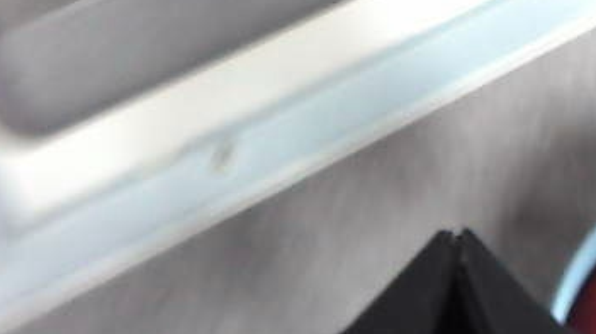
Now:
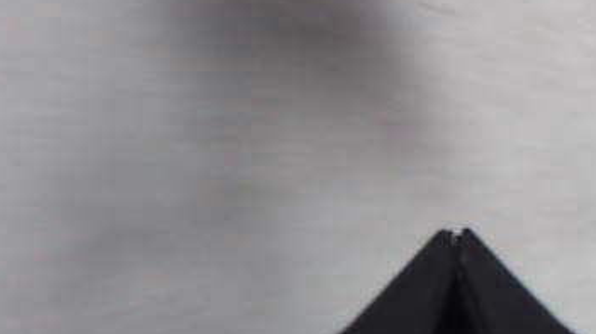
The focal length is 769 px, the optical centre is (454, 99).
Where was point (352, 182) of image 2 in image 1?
out of view
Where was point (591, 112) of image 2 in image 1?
out of view
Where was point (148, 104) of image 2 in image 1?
out of view
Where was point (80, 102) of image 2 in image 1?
out of view
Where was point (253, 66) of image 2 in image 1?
out of view
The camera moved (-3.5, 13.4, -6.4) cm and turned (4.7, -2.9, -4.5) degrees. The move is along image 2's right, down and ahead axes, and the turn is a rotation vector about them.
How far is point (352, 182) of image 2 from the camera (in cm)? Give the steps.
Match in image 1: out of view, so can't triangulate
Estimated depth ≈ 27.9 cm
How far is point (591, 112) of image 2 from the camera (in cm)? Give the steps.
Match in image 1: out of view, so can't triangulate
Estimated depth ≈ 29.8 cm
